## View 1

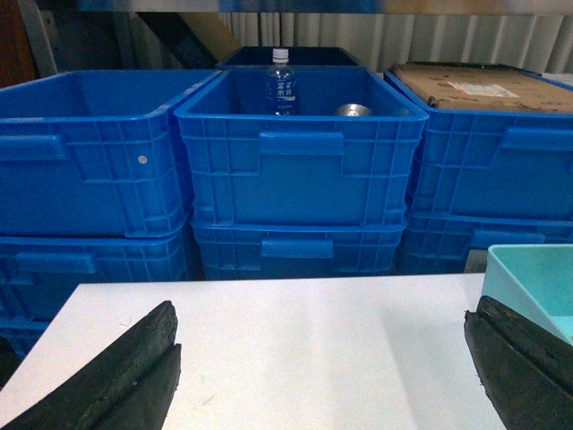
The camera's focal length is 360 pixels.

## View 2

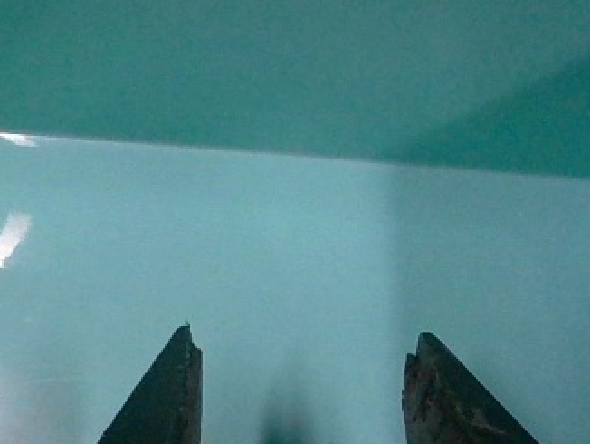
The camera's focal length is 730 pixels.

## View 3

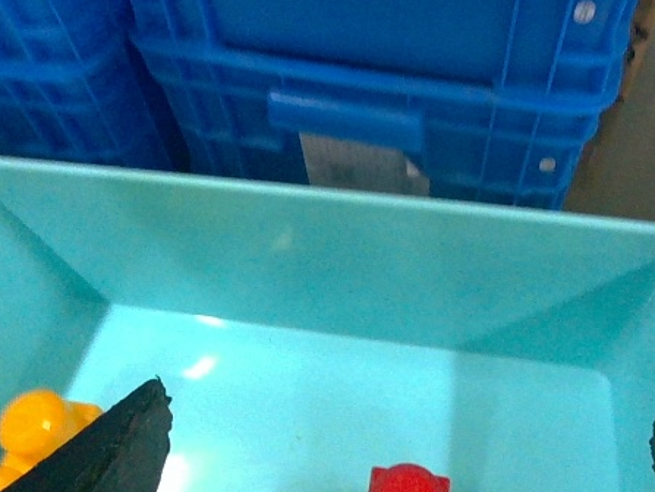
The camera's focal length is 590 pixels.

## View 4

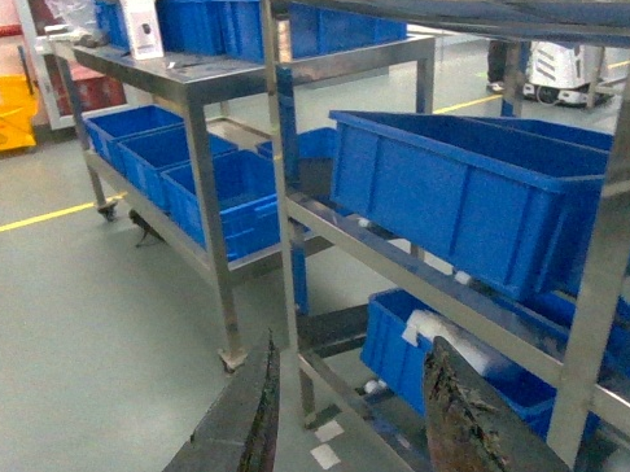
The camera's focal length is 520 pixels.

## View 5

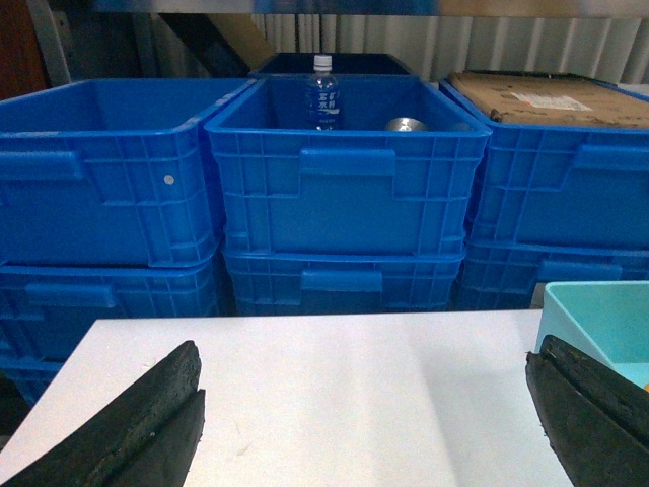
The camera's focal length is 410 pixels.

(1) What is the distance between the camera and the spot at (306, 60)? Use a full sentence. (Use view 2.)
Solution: The camera is separated from the spot at (306, 60) by 122 millimetres.
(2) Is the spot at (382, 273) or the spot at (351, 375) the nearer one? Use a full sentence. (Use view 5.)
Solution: Between the spot at (351, 375) and the spot at (382, 273), the nearer to the camera turns out to be the spot at (351, 375).
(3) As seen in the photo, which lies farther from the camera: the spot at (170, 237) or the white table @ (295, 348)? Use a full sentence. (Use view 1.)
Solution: Of the spot at (170, 237) and the white table @ (295, 348), the one with the larger depth is the spot at (170, 237).
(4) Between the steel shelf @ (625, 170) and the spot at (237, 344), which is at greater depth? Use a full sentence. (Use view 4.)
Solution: Of the steel shelf @ (625, 170) and the spot at (237, 344), the camera is farther from the spot at (237, 344).
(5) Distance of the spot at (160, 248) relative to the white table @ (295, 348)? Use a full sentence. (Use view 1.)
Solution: A string stretched from the white table @ (295, 348) to the spot at (160, 248) would measure 229 millimetres.
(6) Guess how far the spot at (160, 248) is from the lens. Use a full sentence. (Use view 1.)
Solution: The z-distance from the camera to the spot at (160, 248) is 490 millimetres.
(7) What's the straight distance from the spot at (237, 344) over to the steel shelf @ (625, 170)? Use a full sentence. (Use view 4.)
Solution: The segment joining the spot at (237, 344) and the steel shelf @ (625, 170) has a length of 1203 millimetres.
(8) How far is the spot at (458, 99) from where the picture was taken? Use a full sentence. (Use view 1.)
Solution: Measured from the camera, the spot at (458, 99) is 572 millimetres away.
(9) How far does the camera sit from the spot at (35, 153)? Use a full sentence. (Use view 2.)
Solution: Measured from the camera, the spot at (35, 153) is 145 millimetres away.
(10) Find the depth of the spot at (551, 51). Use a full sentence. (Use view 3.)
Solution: From where the picture was taken, the spot at (551, 51) is about 331 millimetres away.
